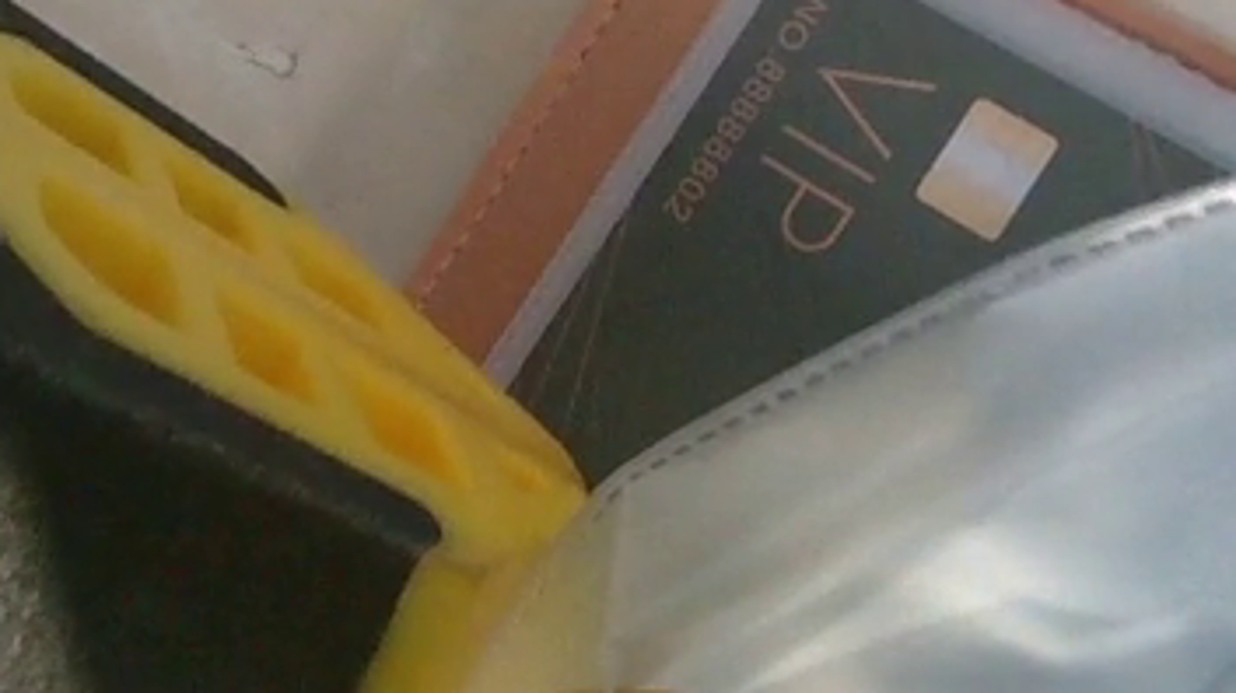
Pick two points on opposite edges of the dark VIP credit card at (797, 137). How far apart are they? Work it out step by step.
Real span ≈ 3.2 cm
Edges: (746, 31), (885, 317)
Span in the image = √((885 - 746)² + (317 - 31)²) = 318 px
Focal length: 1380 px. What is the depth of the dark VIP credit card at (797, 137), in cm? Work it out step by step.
Depth = focal length · real span / span in the image = 1380 · 3.2 / 318 = 13.9 cm
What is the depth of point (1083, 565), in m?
0.122
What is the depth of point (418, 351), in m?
0.108
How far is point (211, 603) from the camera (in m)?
0.072
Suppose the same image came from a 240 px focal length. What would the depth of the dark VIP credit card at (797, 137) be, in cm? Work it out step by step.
Depth = focal length · real span / span in the image = 240 · 3.2 / 318 = 2.4 cm
